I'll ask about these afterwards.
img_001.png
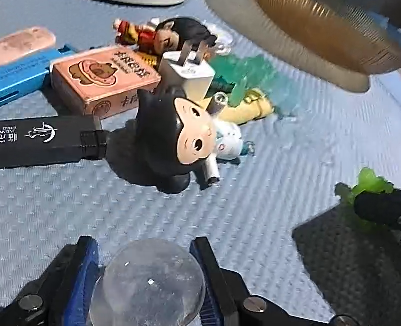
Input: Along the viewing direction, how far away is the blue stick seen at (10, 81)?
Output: Looks like 15.4 centimetres.
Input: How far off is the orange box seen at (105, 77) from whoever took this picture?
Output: About 16.7 centimetres.
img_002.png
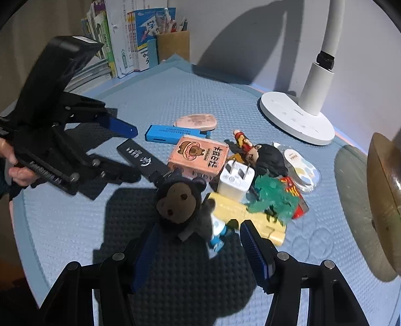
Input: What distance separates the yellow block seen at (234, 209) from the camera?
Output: Close to 13.7 centimetres.
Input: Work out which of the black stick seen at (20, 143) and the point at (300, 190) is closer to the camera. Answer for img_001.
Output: The black stick seen at (20, 143).
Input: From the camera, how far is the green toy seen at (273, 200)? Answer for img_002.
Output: The depth is 13.0 centimetres.
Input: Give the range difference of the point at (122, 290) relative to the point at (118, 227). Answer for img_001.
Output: Estimated -5.5 centimetres.
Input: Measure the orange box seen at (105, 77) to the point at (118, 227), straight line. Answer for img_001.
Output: About 8.6 centimetres, straight-line.
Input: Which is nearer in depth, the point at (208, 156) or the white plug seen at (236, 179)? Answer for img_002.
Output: Going with the white plug seen at (236, 179).
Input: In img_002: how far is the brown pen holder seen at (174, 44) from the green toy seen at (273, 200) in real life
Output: ~45.6 centimetres
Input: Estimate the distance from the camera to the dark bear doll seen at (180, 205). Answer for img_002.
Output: Roughly 11.6 centimetres.
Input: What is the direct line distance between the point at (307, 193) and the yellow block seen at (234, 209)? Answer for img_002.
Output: It's about 10.0 centimetres.
